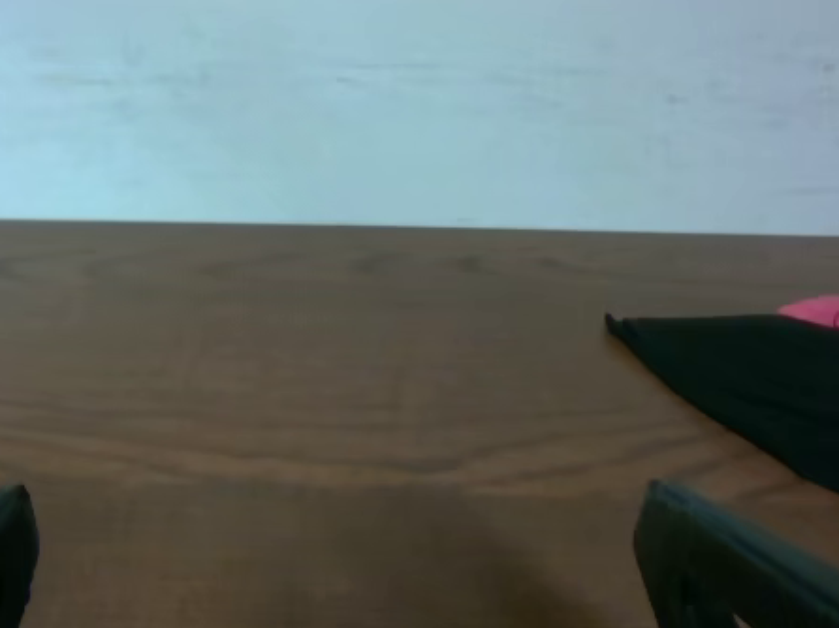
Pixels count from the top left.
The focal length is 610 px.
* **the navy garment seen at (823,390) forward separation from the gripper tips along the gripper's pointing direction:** 9.7 inches
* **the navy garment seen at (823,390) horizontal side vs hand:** right
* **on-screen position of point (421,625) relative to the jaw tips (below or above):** below
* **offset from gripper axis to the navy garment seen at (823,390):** right 11.8 inches / down 5.0 inches
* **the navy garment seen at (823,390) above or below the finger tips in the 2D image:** above
